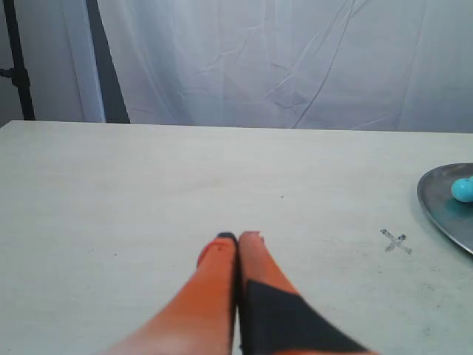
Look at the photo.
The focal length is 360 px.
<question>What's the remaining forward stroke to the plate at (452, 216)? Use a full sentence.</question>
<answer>The approach-axis offset between the TCP and the plate at (452, 216) is 30.8 centimetres.</answer>
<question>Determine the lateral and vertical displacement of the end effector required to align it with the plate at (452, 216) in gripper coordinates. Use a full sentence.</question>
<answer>To center the plate at (452, 216) on the tool axis, the gripper moves 27.1 centimetres to the right and 15.5 centimetres down.</answer>
